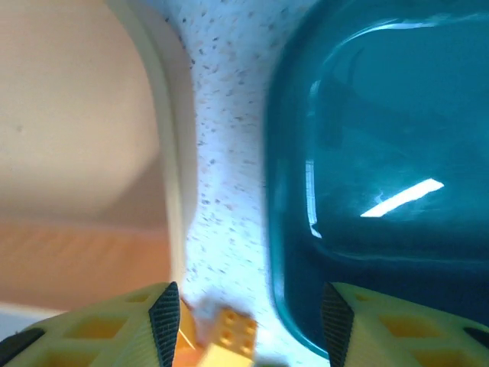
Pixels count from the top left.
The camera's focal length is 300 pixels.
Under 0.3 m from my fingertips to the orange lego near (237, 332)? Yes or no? Yes.
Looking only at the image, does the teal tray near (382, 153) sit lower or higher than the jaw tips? Higher.
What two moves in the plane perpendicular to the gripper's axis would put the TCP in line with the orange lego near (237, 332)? 0.008 m to the left, 0.121 m down.
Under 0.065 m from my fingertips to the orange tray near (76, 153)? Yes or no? No.
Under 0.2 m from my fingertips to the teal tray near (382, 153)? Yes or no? Yes.
